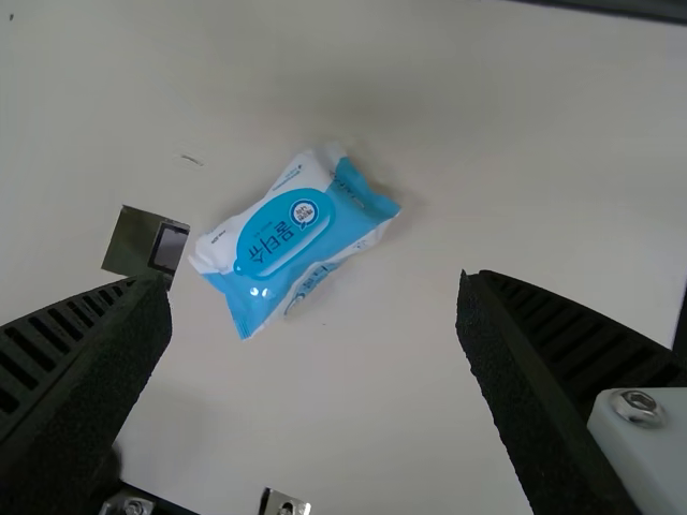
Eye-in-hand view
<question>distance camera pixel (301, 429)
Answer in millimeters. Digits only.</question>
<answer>330</answer>
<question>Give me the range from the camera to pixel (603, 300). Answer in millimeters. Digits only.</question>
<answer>309</answer>
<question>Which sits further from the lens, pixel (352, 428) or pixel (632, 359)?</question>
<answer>pixel (352, 428)</answer>
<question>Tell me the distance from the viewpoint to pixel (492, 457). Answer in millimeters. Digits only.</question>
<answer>308</answer>
